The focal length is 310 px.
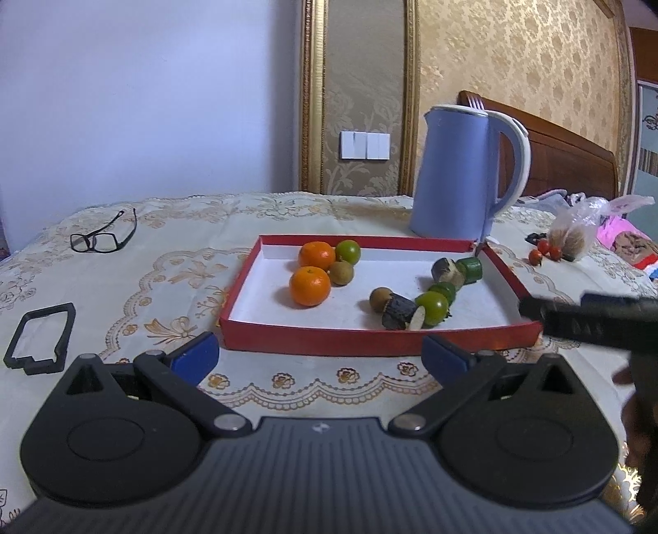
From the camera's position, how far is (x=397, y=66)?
0.852 metres

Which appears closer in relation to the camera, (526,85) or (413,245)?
(413,245)

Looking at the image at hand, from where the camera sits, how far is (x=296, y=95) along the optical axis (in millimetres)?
844

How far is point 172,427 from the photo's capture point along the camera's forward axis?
0.054 m

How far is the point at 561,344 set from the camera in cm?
25.2

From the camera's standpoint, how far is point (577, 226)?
1.297 ft

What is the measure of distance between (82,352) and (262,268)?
0.800 feet

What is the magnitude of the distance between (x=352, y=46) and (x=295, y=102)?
266mm

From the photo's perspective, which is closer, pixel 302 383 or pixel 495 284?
pixel 302 383

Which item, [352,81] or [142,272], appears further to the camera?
[352,81]

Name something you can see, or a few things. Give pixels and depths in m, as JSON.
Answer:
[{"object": "red tray", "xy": [329, 341], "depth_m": 0.246}, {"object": "green citrus", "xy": [348, 251], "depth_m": 0.385}]

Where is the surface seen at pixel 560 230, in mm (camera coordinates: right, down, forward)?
(452, -54, 443)

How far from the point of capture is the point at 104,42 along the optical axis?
0.629 m

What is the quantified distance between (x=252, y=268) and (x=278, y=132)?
71.9 cm

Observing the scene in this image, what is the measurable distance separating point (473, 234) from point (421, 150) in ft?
2.233

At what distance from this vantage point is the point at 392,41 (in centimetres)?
80.8

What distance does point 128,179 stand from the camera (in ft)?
2.827

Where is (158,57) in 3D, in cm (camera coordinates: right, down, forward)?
(-51.8, -64.9, 72.3)
